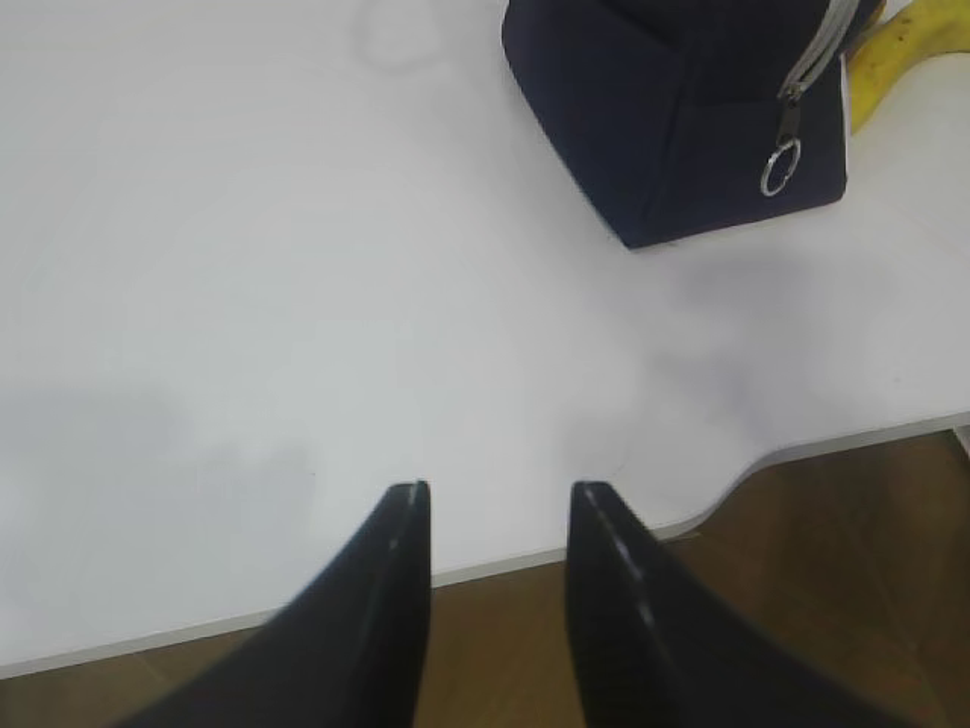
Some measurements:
What three-part shift, in the hand's frame, reaches the zipper?
right 15.2cm, then up 7.1cm, then forward 28.4cm
